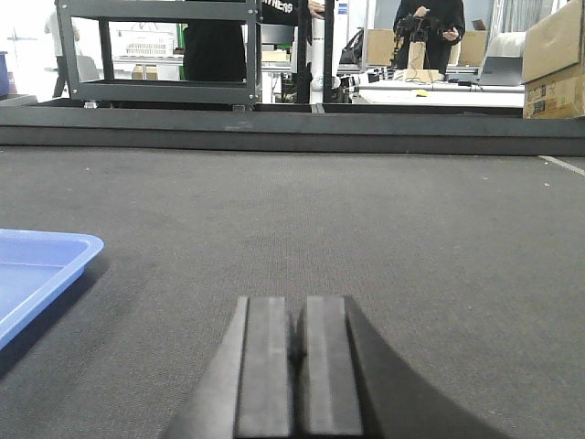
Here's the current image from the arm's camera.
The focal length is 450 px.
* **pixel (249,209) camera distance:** 666 mm.
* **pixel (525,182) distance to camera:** 808 mm.
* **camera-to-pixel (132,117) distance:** 1045 mm.
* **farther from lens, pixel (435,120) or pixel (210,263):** Pixel (435,120).
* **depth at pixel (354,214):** 652 mm.
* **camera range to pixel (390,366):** 86 mm.
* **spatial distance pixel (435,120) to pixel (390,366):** 1020 mm.
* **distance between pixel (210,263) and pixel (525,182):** 599 mm.
